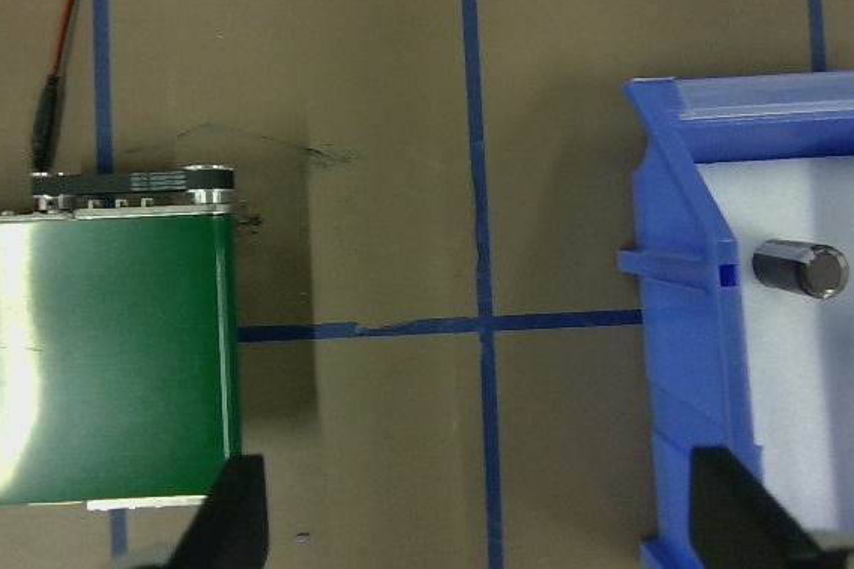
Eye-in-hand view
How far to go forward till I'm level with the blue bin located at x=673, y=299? 23.5 cm
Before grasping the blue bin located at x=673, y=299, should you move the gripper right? Yes
